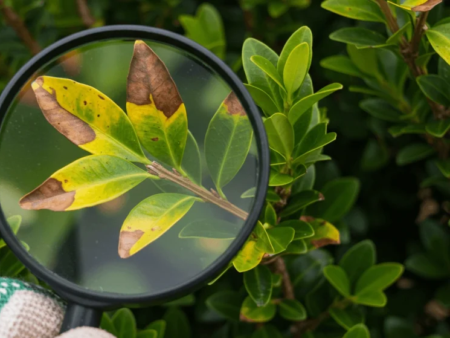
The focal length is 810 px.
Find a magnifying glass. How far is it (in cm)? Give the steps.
Pixel: (125, 169)
Edges: (63, 330), (187, 40)
Size in pixels = sqrt((187 - 63)^2 + (330 - 40)^2) = 315 px
Actual size: about 9.8 cm
Distance = focal length * actual size / size in pixels = 810 * 9.8 / 315 = 25.2 cm
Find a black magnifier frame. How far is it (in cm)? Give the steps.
Pixel: (63, 287)
Edges: (80, 324), (151, 27)
Size in pixels = sqrt((151 - 80)^2 + (324 - 27)^2) = 305 px
Actual size: about 9.3 cm
Distance = focal length * actual size / size in pixels = 810 * 9.3 / 305 = 24.7 cm
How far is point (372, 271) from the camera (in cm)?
29.4
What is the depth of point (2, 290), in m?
0.245
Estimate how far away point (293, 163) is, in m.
0.252
